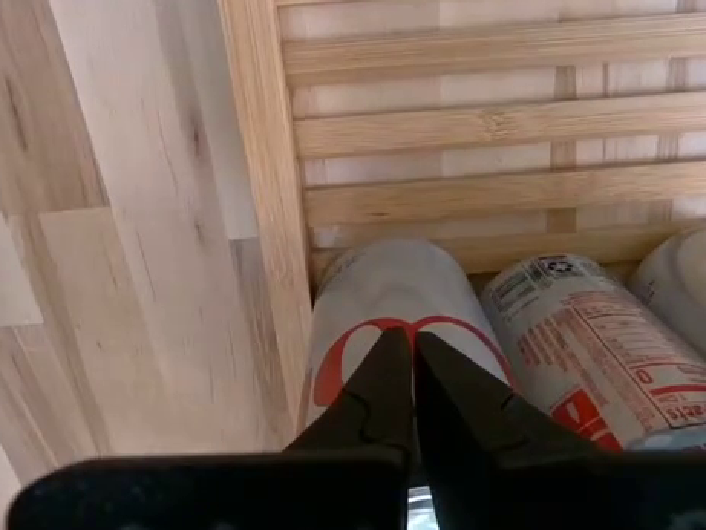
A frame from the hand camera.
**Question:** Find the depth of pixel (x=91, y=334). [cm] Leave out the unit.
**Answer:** 22.6

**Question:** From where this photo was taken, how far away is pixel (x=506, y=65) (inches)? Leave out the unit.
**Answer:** 7.0

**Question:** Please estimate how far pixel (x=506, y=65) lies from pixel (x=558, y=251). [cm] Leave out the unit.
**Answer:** 8.0

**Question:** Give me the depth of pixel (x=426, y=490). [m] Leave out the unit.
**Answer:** 0.098

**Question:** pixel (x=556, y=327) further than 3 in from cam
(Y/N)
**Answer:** Y

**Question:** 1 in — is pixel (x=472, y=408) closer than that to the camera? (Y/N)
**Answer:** N

